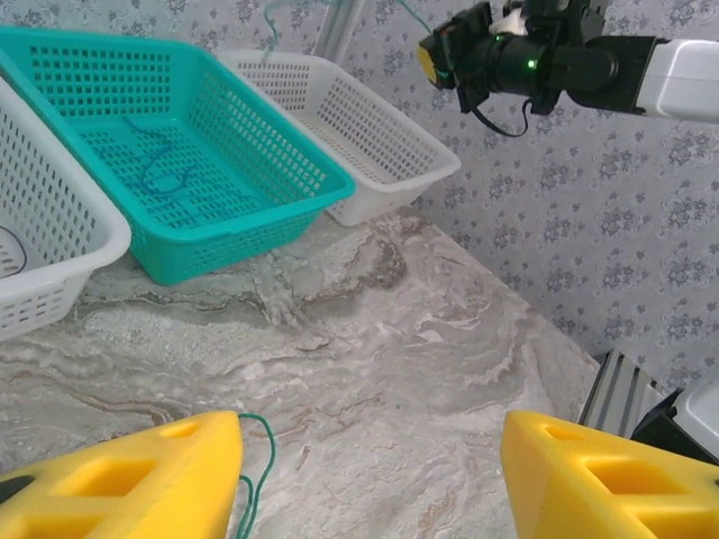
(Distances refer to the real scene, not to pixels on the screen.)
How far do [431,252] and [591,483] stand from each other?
0.635 metres

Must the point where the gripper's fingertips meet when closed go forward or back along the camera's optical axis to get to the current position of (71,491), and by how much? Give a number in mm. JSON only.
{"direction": "back", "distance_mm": 30}

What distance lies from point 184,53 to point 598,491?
696 mm

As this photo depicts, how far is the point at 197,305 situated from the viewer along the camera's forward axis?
1.435 feet

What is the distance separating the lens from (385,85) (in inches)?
31.95

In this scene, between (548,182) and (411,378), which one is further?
(548,182)

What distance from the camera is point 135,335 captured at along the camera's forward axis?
1.274 feet

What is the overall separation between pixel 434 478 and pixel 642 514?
0.389 metres

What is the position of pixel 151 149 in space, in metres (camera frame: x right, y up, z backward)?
(-0.282, 0.159, -0.578)

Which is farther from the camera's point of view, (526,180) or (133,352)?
(526,180)

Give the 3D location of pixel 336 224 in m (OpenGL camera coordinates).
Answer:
(-0.041, 0.067, -0.637)

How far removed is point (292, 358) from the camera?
440 mm

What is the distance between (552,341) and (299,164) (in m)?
0.444

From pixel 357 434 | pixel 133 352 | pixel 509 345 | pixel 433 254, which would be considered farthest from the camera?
pixel 433 254

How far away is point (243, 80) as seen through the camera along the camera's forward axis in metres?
0.606

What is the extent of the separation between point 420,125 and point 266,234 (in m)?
0.441

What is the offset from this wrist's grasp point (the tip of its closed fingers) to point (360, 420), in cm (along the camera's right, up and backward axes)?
(-0.6, -10.9, -32.9)

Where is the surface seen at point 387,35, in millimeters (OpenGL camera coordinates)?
(39, 418, -779)

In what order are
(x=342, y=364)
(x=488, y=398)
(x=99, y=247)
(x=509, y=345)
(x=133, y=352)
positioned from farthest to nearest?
(x=509, y=345) > (x=488, y=398) > (x=342, y=364) > (x=133, y=352) > (x=99, y=247)

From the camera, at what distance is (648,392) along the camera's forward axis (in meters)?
0.663

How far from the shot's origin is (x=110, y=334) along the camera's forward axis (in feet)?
1.245

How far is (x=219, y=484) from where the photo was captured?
0.271 feet

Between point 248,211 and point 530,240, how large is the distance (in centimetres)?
46.3

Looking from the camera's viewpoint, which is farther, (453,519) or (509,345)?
(509,345)

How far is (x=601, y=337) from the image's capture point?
0.722 m

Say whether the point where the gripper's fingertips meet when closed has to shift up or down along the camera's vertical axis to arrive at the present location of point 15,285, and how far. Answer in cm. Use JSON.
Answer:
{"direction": "up", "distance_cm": 2.6}

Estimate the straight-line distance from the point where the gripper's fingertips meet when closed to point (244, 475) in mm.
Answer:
296
